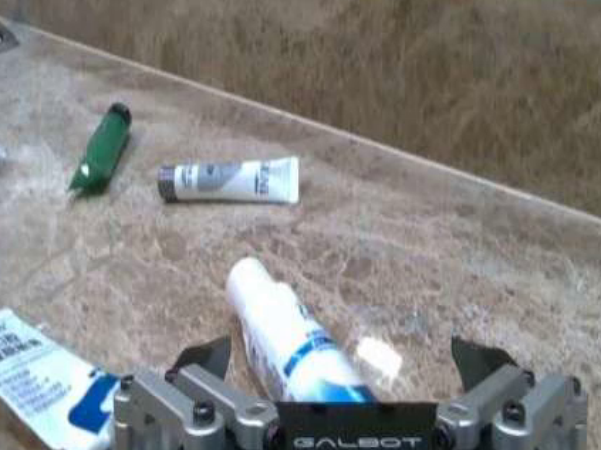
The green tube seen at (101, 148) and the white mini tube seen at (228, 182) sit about 5.2 in from each other.
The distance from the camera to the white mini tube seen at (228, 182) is 14.9 in.
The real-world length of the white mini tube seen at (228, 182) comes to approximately 4.5 in.
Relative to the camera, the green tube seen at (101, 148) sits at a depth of 16.4 in.
